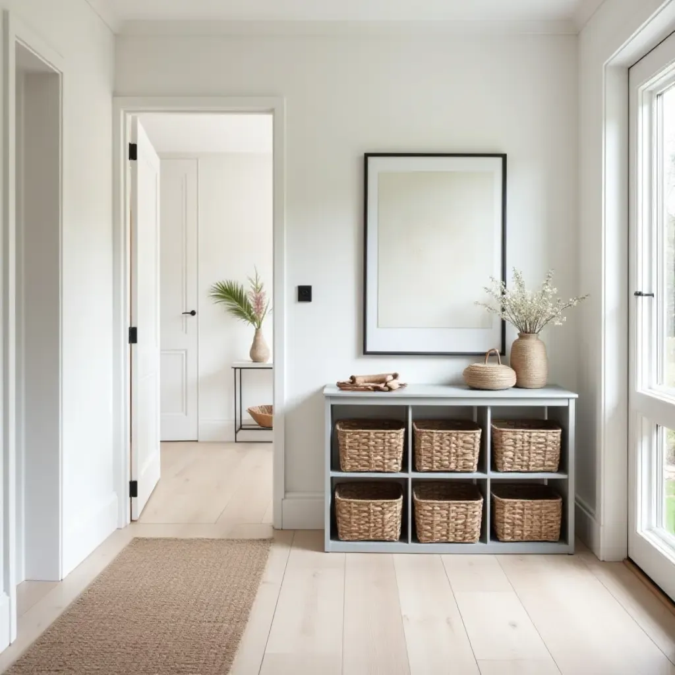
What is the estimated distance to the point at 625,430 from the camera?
271cm

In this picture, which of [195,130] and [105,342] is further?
[195,130]

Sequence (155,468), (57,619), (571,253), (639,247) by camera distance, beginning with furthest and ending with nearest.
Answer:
(155,468) → (571,253) → (639,247) → (57,619)

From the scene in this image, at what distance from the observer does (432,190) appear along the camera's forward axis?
3.05 meters

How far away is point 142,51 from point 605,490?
10.2ft

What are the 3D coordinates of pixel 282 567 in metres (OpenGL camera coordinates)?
(-0.24, -1.01, -2.63)

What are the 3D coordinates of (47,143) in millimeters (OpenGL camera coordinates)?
(-1178, 789, -2439)

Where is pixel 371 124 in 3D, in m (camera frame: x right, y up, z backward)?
(0.17, 1.09, -3.06)

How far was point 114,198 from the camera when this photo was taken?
120 inches

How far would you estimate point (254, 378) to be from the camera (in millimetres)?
5395

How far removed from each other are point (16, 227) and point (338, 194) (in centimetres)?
148

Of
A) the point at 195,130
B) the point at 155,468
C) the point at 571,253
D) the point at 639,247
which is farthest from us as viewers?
the point at 195,130

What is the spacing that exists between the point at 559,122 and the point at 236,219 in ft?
10.2

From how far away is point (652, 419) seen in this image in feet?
8.13

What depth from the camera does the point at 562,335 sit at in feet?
10.0

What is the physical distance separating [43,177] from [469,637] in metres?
2.38

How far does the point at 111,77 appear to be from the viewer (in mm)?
3029

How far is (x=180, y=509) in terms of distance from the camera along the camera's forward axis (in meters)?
3.41

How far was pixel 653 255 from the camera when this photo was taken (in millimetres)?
2562

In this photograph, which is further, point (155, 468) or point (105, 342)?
point (155, 468)

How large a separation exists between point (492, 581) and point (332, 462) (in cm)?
98

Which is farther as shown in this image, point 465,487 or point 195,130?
point 195,130

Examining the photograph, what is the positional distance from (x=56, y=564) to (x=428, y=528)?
1.62 meters
